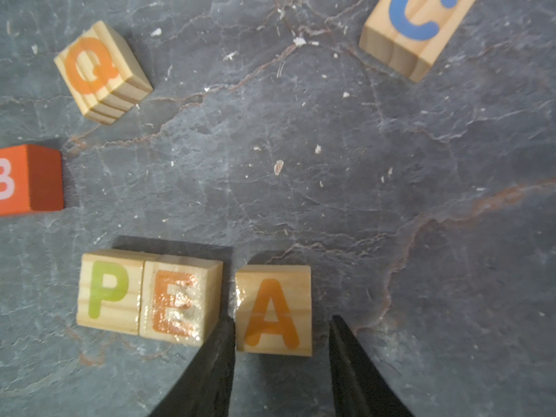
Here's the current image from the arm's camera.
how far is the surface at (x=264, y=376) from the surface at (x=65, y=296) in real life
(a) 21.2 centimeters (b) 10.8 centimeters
(b)
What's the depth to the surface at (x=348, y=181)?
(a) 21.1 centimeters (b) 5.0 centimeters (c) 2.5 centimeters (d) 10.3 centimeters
(d)
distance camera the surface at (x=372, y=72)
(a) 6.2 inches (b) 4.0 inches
(b)
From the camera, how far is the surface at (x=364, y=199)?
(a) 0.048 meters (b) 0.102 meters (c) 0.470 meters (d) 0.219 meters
(b)
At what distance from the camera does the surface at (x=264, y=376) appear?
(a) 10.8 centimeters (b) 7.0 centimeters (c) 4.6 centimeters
(a)
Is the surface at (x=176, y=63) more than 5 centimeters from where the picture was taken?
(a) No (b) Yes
(b)
